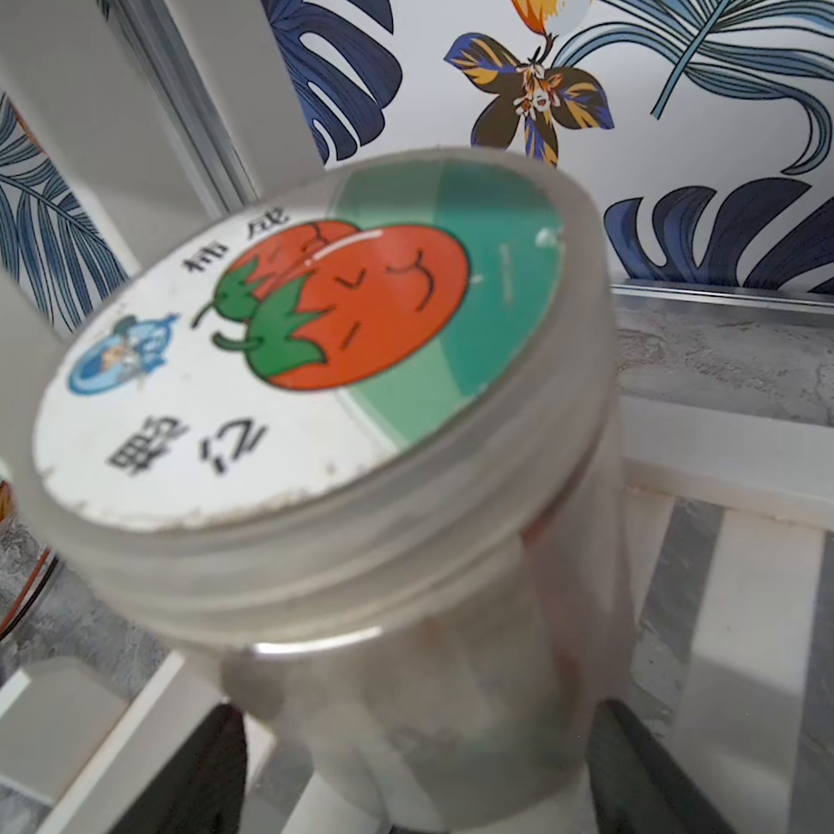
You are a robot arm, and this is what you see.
Tell me how much farther the gripper must advance to line up with the lid seen at <297, 347>. (Unit: cm)
~0.7 cm
Gripper-to-tomato seed container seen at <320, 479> alignment offset, please. (Unit: cm)
1.1 cm to the left, then 5.6 cm up
Could you tell me the side and height adjustment to line the gripper up with the lid seen at <297, 347> (cm)?
1.7 cm to the left, then 6.1 cm up
